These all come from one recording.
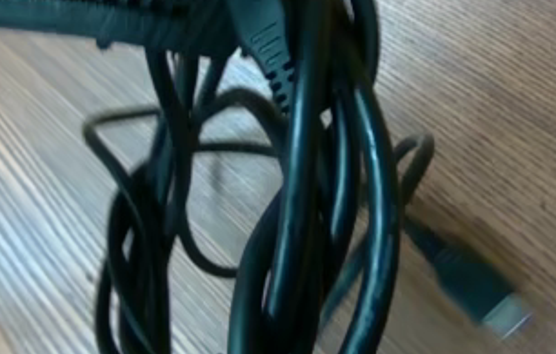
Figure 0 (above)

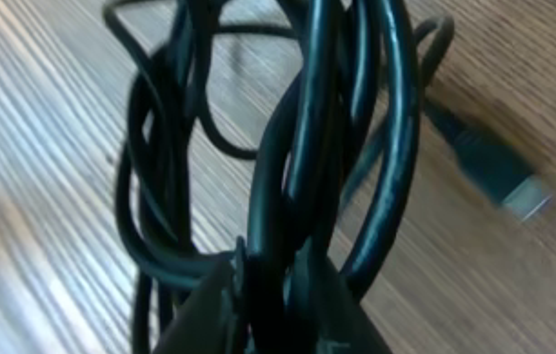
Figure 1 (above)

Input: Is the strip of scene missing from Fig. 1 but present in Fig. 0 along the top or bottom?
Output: top
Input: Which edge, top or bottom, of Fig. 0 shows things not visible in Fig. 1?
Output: top
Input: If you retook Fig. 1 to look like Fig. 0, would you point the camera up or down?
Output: up
